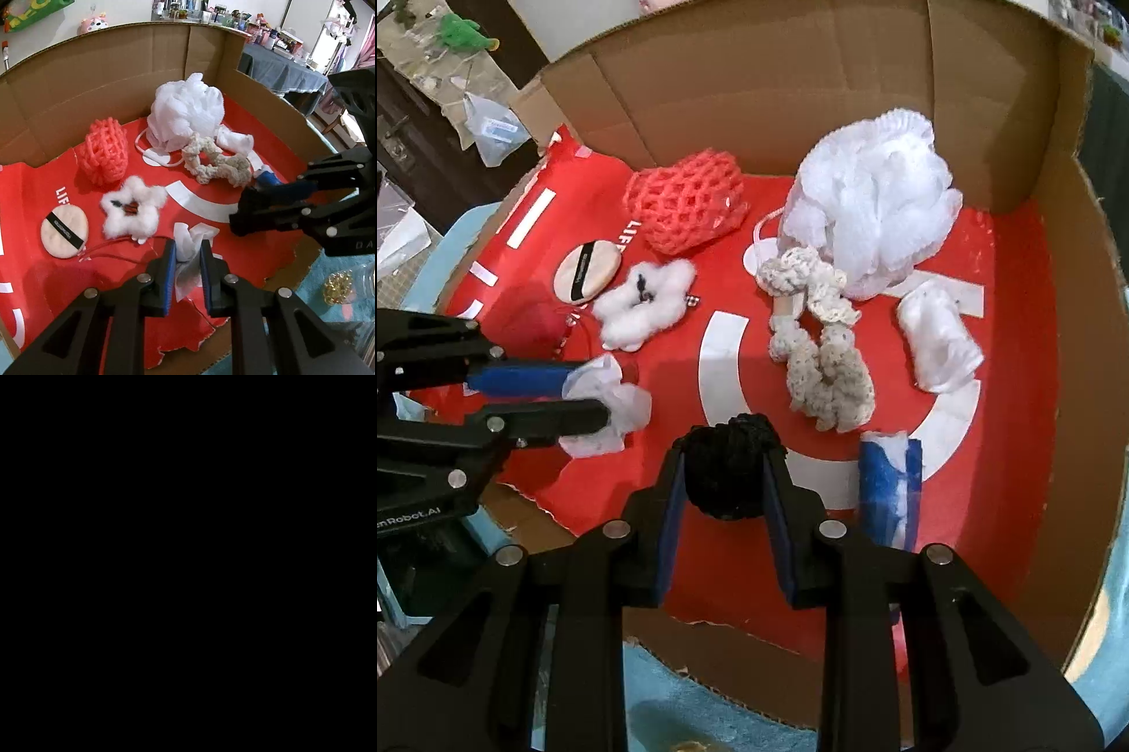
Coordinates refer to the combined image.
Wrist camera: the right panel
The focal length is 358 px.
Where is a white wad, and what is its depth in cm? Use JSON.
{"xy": [941, 342], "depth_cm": 12.7}
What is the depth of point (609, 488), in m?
0.163
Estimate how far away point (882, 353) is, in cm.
15.2
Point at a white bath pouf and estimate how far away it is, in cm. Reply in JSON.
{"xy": [868, 192], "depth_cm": 12.3}
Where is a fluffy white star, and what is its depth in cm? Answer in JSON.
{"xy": [645, 304], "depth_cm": 18.0}
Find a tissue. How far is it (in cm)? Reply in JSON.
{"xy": [613, 415], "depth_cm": 14.5}
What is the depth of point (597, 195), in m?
0.259
